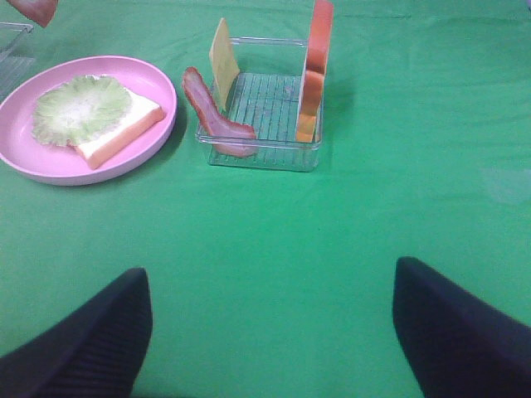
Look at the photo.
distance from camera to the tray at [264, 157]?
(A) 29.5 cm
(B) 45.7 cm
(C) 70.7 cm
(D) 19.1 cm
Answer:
B
